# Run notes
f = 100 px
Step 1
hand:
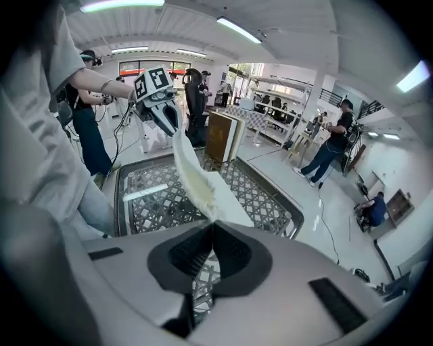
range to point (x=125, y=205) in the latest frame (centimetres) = 28
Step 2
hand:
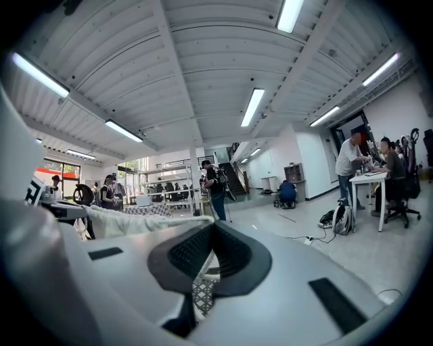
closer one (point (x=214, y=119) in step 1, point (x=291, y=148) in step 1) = point (x=214, y=119) in step 1
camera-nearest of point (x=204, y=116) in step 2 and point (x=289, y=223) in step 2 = point (x=289, y=223) in step 2
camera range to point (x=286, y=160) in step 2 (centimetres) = 359
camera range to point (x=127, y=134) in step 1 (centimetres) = 203
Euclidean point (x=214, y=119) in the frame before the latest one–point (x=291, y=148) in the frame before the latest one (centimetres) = 238
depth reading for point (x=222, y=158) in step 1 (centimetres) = 50
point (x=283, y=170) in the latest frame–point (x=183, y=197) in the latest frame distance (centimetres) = 433
